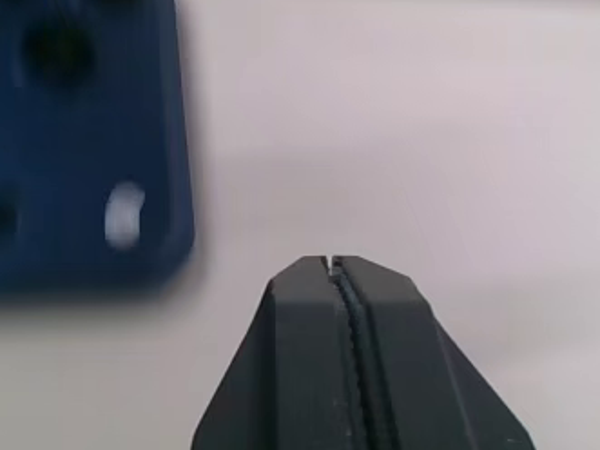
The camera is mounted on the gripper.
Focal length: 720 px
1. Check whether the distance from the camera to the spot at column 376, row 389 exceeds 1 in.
yes
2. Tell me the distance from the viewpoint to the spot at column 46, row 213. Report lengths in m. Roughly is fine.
Looks like 0.12 m.
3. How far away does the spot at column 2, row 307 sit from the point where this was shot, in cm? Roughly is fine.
About 11 cm.
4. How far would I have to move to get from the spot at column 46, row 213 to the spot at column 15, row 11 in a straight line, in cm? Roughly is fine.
Somewhere around 4 cm.
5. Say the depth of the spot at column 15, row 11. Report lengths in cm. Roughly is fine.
It's about 13 cm away.
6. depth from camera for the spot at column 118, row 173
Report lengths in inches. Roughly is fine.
Somewhere near 5 in.
